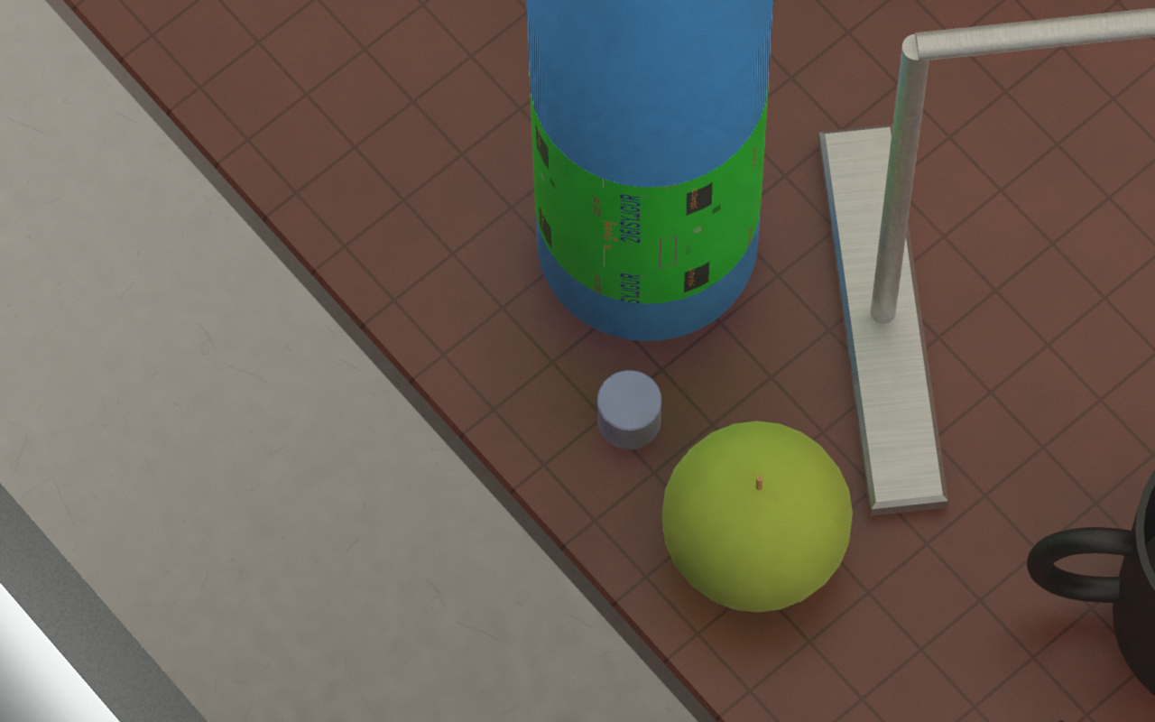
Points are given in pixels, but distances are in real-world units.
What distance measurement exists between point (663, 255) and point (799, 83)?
0.498 ft

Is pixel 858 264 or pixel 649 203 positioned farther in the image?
pixel 858 264

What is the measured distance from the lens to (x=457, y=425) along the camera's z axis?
78.31 inches

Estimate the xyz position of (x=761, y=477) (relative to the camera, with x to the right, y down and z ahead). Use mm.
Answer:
(69, 44, 1898)

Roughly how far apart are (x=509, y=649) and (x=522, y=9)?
80.2 centimetres

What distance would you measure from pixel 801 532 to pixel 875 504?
65 millimetres

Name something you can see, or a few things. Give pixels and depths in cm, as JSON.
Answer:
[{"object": "mug", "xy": [1115, 590], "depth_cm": 193.3}]

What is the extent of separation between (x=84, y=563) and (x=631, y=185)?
101.9 cm

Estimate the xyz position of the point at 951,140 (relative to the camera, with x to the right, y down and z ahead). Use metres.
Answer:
(0.149, -0.088, 2.031)

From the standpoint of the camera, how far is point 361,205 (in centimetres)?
202.3

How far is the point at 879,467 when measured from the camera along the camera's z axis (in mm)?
1968

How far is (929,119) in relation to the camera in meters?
2.034

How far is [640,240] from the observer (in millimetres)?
1904

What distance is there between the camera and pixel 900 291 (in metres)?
1.995

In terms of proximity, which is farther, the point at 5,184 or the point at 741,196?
the point at 5,184

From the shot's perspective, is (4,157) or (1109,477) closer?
(1109,477)

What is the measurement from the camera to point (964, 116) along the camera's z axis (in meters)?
2.034

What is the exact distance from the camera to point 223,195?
2053mm
